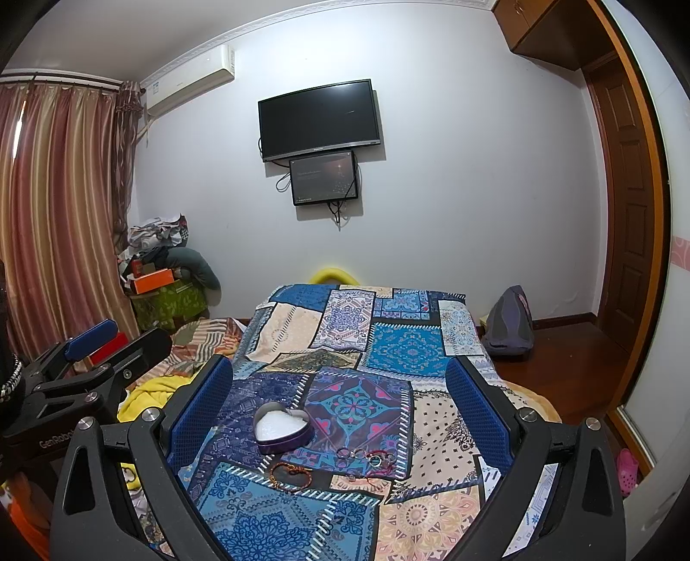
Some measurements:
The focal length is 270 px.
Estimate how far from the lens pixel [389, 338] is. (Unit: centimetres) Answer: 78.6cm
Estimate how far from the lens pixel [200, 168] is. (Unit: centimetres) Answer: 165.3cm
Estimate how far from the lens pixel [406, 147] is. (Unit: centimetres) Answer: 139.3cm
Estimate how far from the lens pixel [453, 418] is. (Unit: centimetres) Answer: 37.5cm
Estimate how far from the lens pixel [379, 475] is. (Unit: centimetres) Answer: 30.9cm
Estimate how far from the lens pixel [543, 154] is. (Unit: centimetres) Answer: 119.5cm
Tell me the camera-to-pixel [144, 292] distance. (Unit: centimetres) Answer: 144.1cm
